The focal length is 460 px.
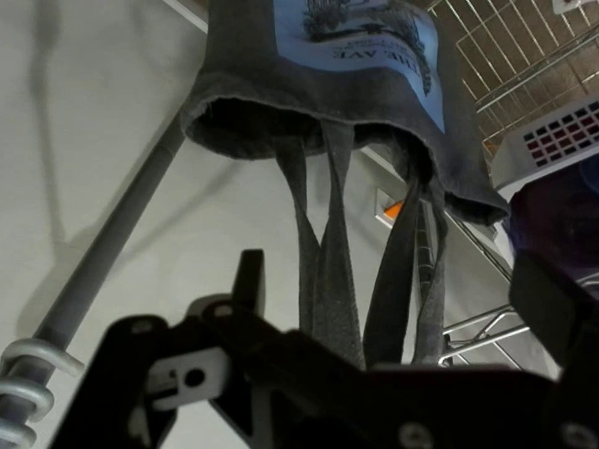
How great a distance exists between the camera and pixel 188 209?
0.738m

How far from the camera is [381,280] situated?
29.5 centimetres

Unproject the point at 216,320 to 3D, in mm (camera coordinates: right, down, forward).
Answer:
(-20, 24, 113)

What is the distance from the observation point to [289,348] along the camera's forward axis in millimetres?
94

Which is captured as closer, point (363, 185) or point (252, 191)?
point (252, 191)

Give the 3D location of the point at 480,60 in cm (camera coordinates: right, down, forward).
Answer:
(39.9, -36.2, 100.7)

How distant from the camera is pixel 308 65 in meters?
0.369

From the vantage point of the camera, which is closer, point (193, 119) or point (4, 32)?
point (193, 119)

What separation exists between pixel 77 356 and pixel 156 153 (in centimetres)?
24.9

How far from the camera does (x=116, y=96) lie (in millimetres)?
779

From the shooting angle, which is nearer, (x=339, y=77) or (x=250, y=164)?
(x=339, y=77)

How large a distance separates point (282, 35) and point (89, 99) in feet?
1.510

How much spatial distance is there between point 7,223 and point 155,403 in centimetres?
54.0

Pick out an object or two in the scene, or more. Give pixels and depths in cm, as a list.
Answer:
- coat rack [107,246]: 43.8 cm
- gray tote bag [334,94]: 33.8 cm

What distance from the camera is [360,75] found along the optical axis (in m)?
0.369

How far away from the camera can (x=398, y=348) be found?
0.812 ft

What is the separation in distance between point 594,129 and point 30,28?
0.810m

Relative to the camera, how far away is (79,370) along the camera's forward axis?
1.207ft
